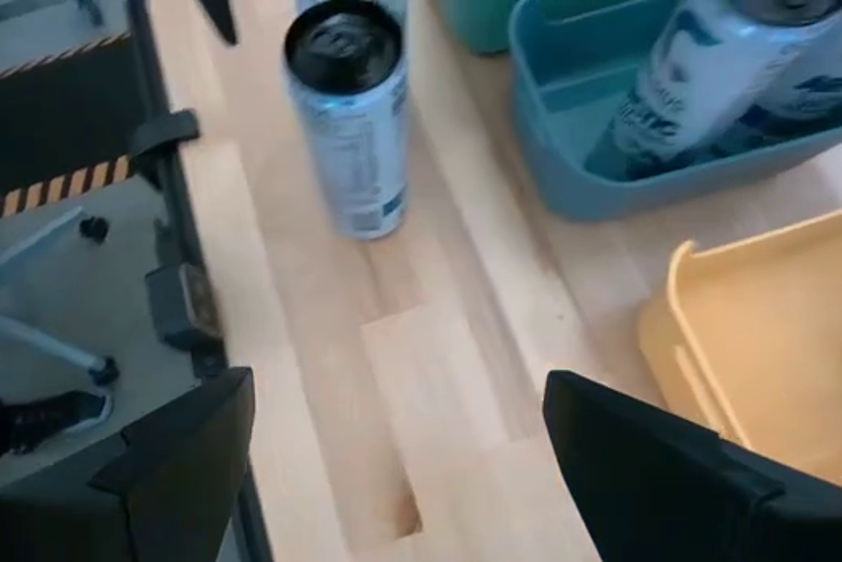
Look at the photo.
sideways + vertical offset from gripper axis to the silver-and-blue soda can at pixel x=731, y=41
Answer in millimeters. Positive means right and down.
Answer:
[151, -79]
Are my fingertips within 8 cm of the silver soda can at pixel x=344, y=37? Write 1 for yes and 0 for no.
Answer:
0
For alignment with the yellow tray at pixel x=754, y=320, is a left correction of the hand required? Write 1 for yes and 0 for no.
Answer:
0
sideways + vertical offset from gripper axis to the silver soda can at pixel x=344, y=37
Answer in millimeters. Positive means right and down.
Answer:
[-14, -81]
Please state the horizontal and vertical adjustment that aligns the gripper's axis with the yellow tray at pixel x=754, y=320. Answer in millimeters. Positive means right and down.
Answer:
[241, 73]
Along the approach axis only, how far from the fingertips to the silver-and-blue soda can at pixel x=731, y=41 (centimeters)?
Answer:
14.9
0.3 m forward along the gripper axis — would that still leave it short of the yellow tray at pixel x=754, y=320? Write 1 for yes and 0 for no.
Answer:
0
